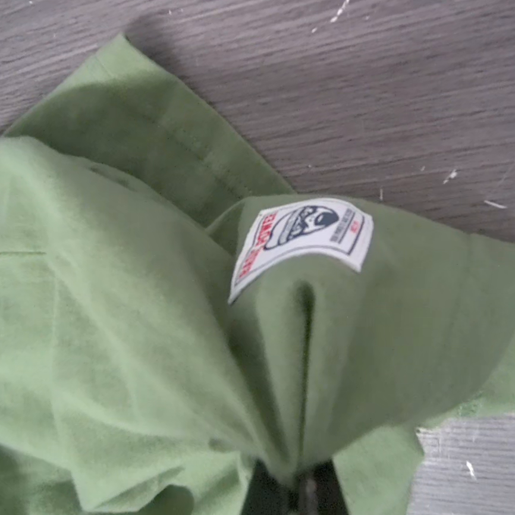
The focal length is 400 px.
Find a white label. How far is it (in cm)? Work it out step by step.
Pixel: (301, 247)
Edge pixels: (237, 259), (373, 224)
Span in the image = sqrt((373 - 237)^2 + (259 - 224)^2) = 140 px
Actual span: about 3.7 cm
Depth = focal length * actual span / span in the image = 400 * 3.7 / 140 = 10.6 cm
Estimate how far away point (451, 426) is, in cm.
15.6
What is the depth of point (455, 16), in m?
0.14
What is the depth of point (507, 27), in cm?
13.4
